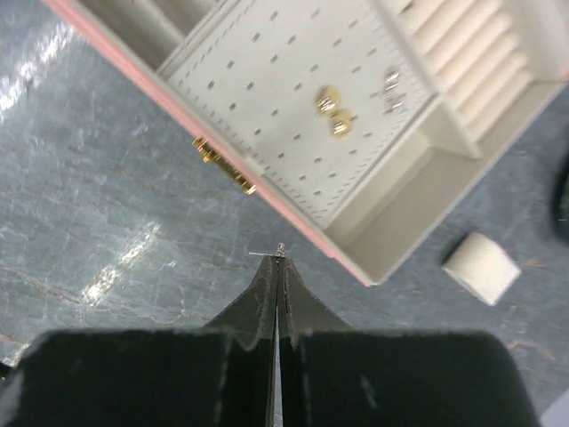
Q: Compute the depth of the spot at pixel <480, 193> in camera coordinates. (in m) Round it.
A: 0.32 metres
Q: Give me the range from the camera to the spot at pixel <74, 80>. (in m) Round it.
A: 0.20 metres
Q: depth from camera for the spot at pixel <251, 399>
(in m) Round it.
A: 0.06 metres
